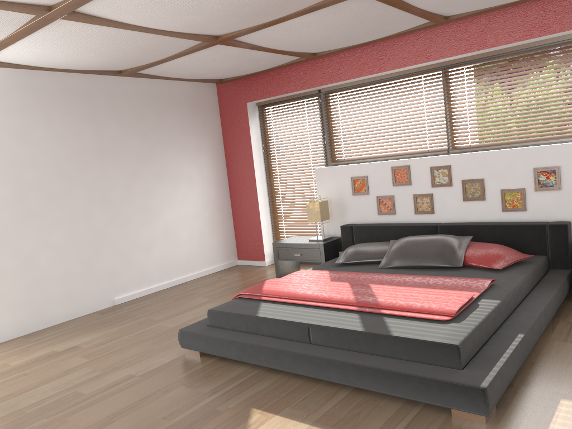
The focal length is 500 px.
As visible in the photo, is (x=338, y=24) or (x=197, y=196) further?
(x=197, y=196)

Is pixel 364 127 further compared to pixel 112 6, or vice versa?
pixel 364 127

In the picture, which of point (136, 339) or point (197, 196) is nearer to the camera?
point (136, 339)

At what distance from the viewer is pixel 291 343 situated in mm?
3071

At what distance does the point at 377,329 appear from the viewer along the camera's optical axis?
281 cm

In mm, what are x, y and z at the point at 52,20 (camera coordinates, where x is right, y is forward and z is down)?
(-1486, 3150, -1234)

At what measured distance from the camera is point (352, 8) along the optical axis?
363 centimetres

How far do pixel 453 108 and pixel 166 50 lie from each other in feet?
9.01

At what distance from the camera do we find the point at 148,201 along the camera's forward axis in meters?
5.66

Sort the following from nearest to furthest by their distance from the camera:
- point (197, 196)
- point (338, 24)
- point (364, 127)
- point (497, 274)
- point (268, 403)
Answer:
point (268, 403), point (497, 274), point (338, 24), point (364, 127), point (197, 196)

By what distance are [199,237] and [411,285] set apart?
11.0 ft

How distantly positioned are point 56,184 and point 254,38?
2391 mm

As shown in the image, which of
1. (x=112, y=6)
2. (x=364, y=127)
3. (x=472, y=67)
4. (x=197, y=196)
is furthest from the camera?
(x=197, y=196)

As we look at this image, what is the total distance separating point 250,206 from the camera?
6.46 metres

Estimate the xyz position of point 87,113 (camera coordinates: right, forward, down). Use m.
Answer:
(-2.04, 5.09, -1.04)

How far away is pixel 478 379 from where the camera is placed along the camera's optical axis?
7.68 feet

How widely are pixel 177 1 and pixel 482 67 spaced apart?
9.93 feet

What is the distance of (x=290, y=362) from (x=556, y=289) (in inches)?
79.7

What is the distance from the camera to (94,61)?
13.7 ft

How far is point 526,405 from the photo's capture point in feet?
7.94

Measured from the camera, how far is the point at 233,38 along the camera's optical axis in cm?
409

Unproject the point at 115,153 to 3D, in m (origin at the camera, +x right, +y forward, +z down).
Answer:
(-1.83, 5.34, -0.66)

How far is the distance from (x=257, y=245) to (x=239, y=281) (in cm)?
87
